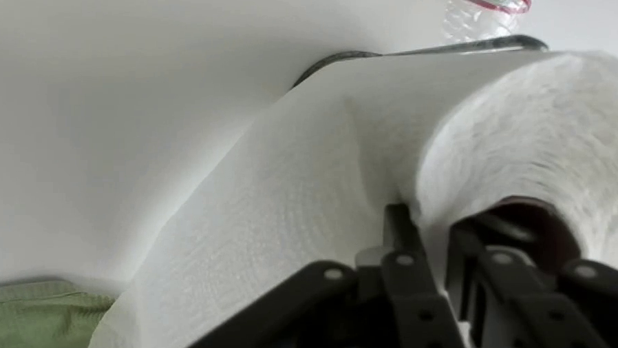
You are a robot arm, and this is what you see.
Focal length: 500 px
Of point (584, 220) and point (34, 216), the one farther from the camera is point (34, 216).
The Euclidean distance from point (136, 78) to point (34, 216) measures 5 in.
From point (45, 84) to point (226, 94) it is 5 in.
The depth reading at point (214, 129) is 17 in.
